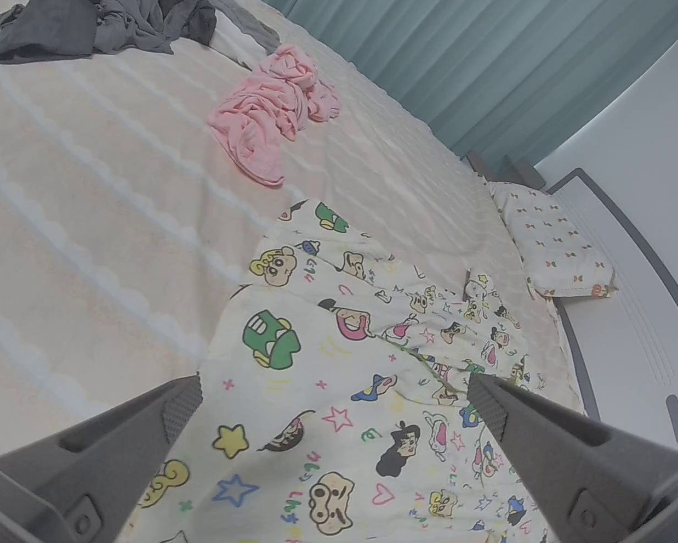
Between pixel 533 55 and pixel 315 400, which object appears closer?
pixel 315 400

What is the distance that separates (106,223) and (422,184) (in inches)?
26.77

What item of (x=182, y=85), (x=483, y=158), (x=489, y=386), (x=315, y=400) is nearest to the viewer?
(x=489, y=386)

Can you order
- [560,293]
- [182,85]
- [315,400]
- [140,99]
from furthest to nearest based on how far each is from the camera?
[560,293]
[182,85]
[140,99]
[315,400]

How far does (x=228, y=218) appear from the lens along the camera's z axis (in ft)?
0.907

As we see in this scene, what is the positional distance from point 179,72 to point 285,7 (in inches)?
48.15

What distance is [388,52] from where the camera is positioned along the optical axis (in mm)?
1175

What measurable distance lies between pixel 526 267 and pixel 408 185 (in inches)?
24.04

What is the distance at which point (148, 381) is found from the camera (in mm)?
165

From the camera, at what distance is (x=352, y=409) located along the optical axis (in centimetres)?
24.5

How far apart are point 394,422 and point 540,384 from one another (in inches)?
15.72

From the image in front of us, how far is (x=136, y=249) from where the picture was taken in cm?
20.0

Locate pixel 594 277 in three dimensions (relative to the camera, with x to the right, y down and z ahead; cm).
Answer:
(93.7, 4.5, 82.9)

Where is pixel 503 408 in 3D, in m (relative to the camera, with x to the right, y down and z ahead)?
(0.049, 0.042, 0.074)

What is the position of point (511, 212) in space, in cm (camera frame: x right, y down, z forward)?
(73.5, -23.6, 107.8)

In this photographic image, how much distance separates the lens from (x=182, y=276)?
0.217 m

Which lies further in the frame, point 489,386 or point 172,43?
point 172,43

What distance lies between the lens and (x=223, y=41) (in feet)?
1.371

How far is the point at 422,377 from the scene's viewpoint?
1.005 ft

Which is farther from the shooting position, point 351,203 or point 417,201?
point 417,201

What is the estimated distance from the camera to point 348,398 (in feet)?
0.817

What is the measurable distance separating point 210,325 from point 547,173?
1.856 m

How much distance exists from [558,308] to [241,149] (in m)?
1.259
